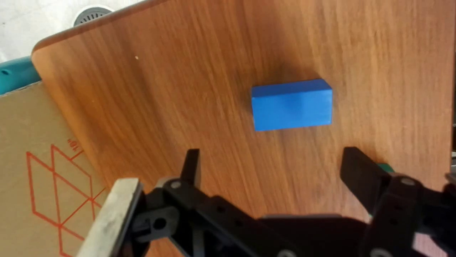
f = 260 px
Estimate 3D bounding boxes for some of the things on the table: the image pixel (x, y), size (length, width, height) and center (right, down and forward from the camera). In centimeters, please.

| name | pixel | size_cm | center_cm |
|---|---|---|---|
| blue rectangular block | [306, 103] | [5.8, 3.1, 3.1] | [4.9, -2.2, 21.1] |

